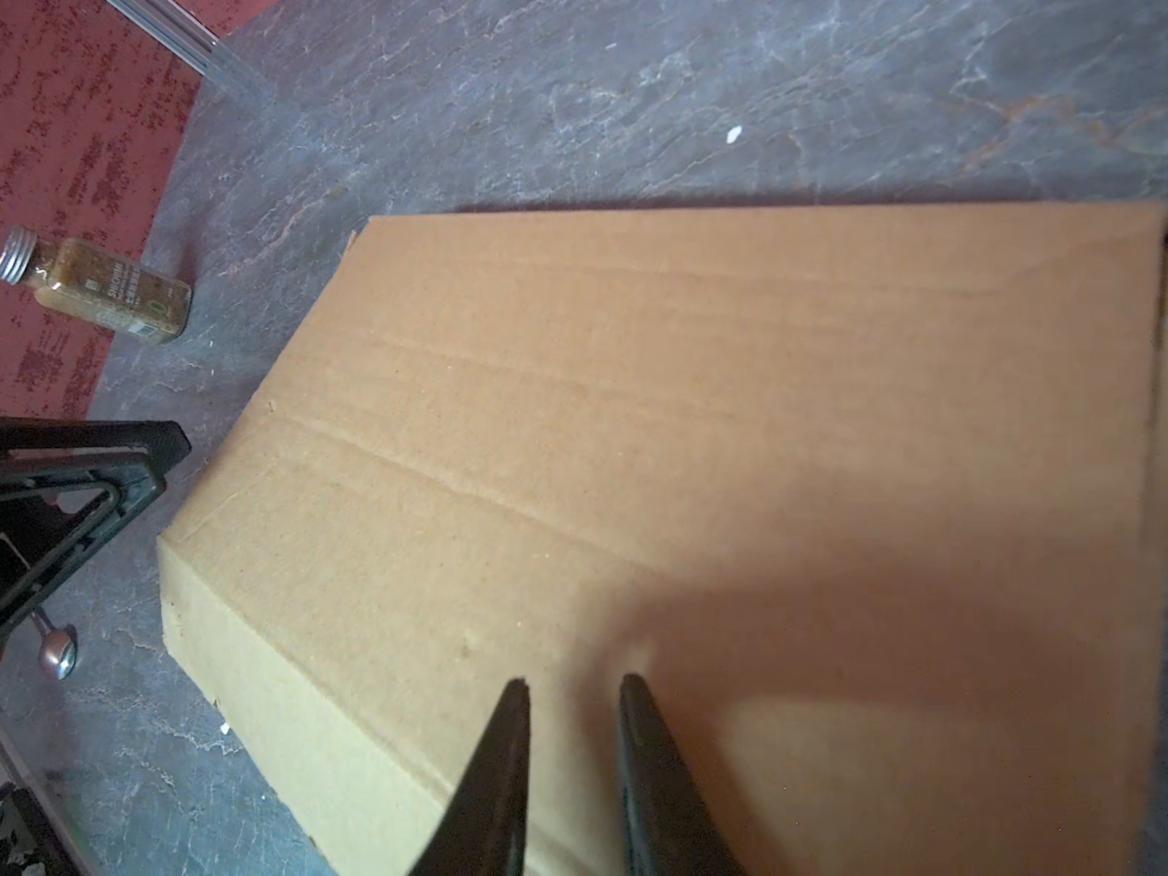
(1) What does the spice jar measure across? Use inches. Leave out the unit.
Solution: 2.2
(2) What distance is the lid from the camera at? Use inches. Leave out the unit.
Solution: 14.4
(3) Quick check: how far is the lid at (18, 247) from the spice jar at (82, 281)? Use inches. Leave out the unit.
Solution: 1.5
